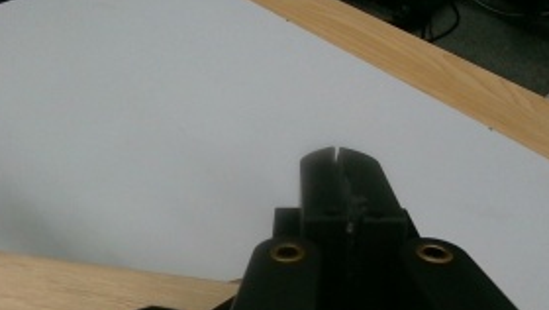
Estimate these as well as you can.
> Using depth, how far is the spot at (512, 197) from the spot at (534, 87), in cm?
About 131.3 centimeters apart.
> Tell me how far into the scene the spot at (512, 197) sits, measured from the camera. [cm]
The depth is 25.6 centimeters.
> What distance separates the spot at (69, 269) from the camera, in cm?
I'd estimate 8.1 centimeters.
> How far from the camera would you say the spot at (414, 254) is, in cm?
Looks like 7.0 centimeters.
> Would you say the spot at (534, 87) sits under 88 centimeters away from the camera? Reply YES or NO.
NO
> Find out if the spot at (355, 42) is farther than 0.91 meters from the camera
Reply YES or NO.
NO
